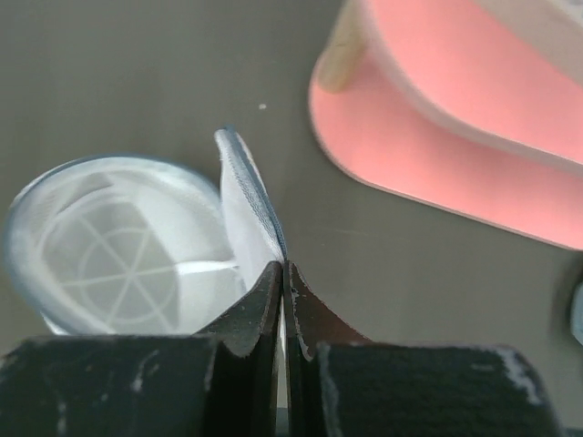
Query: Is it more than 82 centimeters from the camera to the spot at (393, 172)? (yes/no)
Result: no
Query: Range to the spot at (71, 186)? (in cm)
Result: 31.4 centimeters
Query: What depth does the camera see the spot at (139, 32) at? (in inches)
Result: 14.3 inches
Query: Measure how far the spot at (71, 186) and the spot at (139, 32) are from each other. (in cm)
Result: 17.5 centimeters
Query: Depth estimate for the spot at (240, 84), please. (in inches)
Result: 14.6 inches
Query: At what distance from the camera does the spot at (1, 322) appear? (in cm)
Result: 32.8 centimeters
